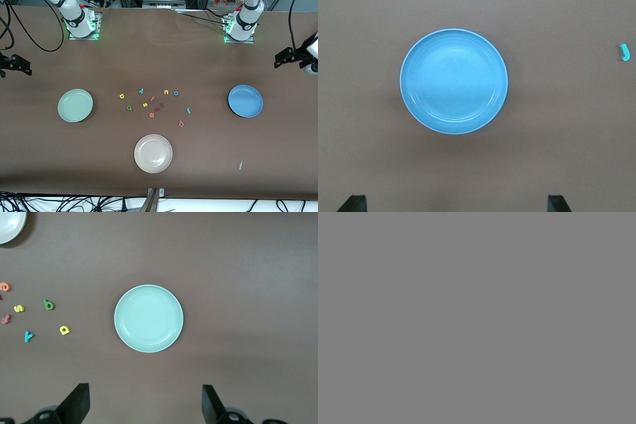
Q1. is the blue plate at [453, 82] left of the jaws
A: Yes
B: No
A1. A

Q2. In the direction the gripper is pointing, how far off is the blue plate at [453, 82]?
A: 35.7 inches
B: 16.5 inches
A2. B

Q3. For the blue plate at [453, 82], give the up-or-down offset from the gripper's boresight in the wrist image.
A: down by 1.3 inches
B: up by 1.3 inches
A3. B

